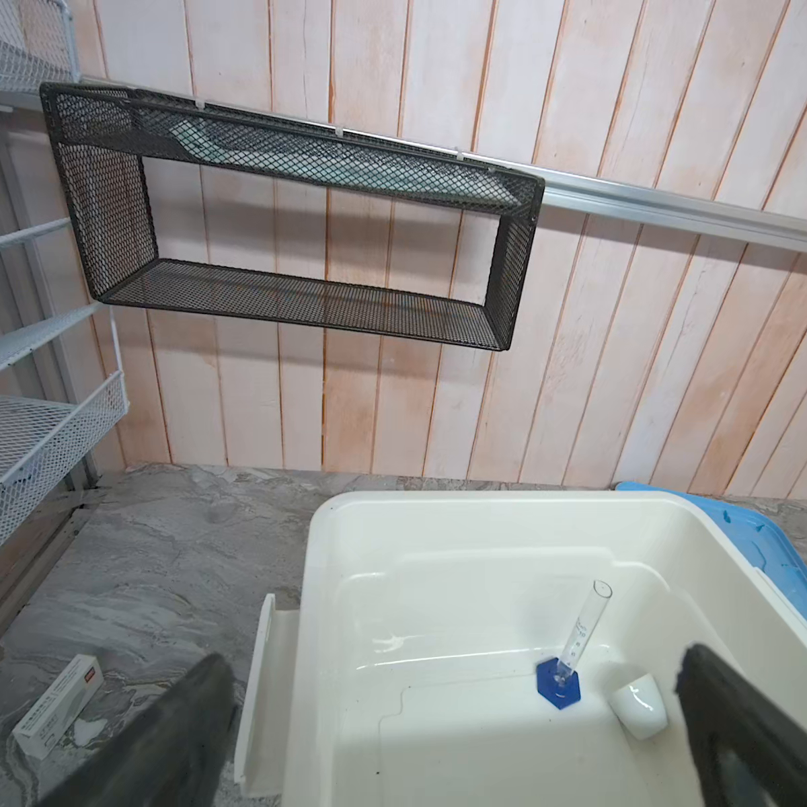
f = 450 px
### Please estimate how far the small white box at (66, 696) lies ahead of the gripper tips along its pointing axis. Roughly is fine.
Something like 0.15 m.

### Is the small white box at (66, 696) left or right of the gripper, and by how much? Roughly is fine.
0.28 m left or so.

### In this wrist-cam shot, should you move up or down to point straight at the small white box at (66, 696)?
Nudge it down.

